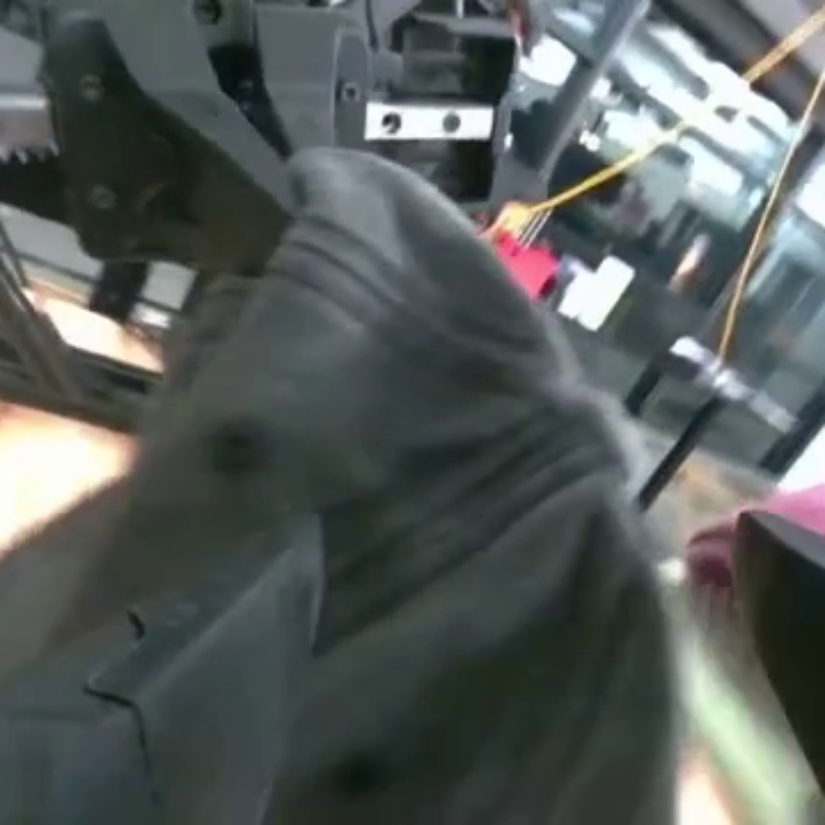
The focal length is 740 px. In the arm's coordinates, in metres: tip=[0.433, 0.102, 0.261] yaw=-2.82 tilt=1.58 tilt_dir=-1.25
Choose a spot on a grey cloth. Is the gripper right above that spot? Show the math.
Grey cloth: pixel (409, 505)
Where the gripper would land: (488, 631)
Offset right in the image: about -0.019 m
Offset up in the image: about 0.014 m
Image right, in the arm's axes = (cos(yaw), sin(yaw)) = (cos(-2.82), sin(-2.82)) = (-0.949, -0.316)
Image up, in the arm's axes = (-sin(yaw), cos(yaw)) = (0.316, -0.949)
Move = offset right * image right + offset up * image up = -0.019 * (-0.949, -0.316) + 0.014 * (0.316, -0.949) = (0.022, -0.007) m
Goal = tip + move = (0.433, 0.102) + (0.022, -0.007) = (0.455, 0.095) m
Distance to move = sqrt(0.022^2 + (-0.007)^2) = 0.023 m
Lined up (within 0.02 m)? 0.023 >= 0.02, so no
